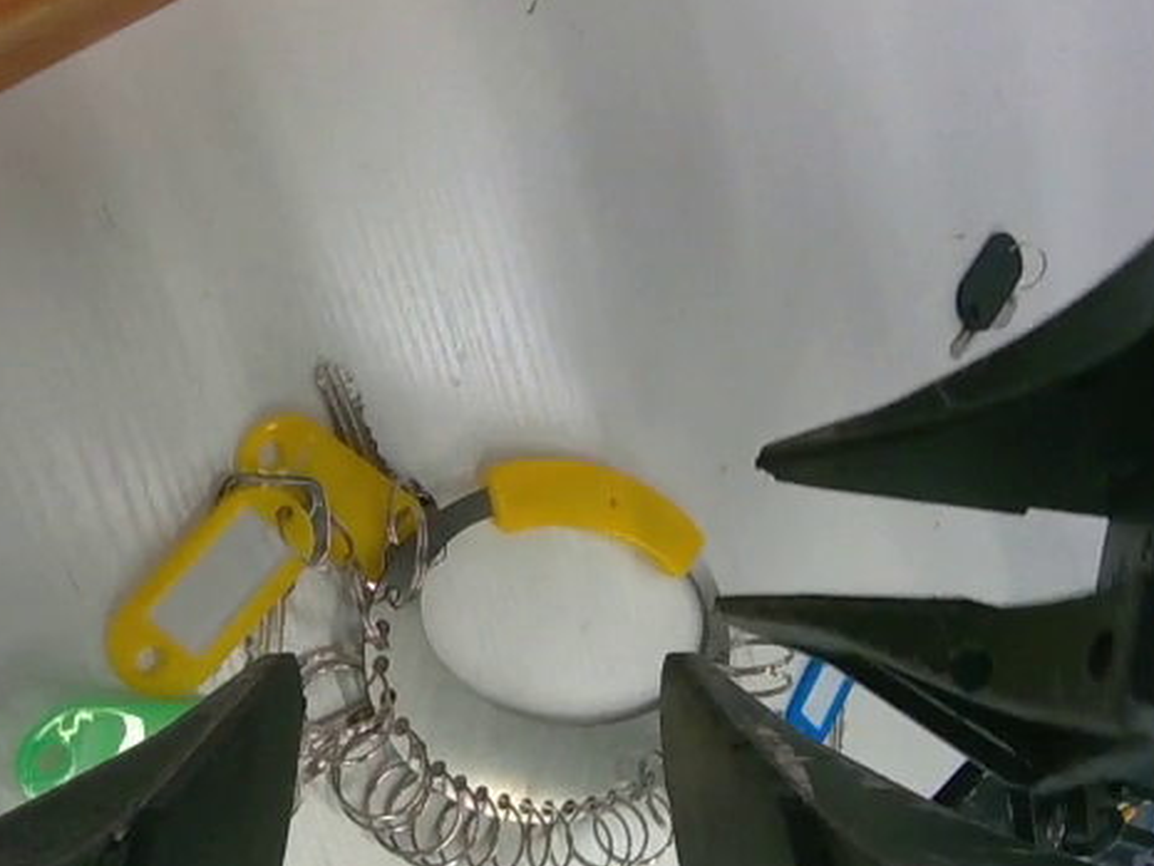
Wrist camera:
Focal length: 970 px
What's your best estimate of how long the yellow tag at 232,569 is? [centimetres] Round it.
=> Probably 5 centimetres.
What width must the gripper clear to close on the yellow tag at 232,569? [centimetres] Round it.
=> Around 2 centimetres, I'd say.
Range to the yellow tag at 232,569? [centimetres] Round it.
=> Estimated at 20 centimetres.
